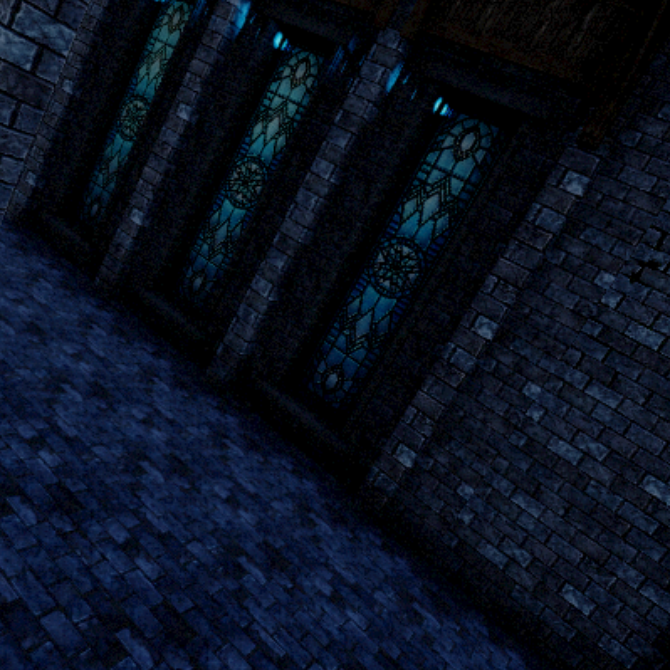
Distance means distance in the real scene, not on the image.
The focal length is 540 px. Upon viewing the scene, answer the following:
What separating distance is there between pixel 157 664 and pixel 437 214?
6043 millimetres

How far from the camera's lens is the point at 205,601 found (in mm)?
4544

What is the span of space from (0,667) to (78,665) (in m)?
0.46

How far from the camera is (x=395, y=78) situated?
7.46 m

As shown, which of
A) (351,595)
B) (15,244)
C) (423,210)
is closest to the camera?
(351,595)

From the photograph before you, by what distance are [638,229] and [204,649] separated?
5.96 meters

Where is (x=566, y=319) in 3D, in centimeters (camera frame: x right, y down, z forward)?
(268, -20, 639)

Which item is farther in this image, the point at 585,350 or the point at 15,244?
the point at 15,244

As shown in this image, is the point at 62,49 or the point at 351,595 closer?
the point at 62,49

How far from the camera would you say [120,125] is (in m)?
10.0

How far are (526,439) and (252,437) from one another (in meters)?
3.61

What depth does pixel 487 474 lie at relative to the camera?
6.74 meters

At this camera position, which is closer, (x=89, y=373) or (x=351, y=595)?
(x=351, y=595)

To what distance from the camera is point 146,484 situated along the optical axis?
5494 mm

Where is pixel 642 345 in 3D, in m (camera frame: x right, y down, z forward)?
(3.35, 0.09, 6.08)

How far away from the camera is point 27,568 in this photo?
393 centimetres

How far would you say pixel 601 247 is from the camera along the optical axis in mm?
6242

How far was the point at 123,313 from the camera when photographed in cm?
928

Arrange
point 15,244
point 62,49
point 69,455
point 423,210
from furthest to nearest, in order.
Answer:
point 15,244 → point 423,210 → point 69,455 → point 62,49

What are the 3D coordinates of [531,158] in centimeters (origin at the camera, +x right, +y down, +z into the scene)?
(243, -222, 675)

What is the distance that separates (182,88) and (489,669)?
30.0ft

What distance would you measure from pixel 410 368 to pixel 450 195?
2.43m

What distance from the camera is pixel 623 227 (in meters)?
6.15
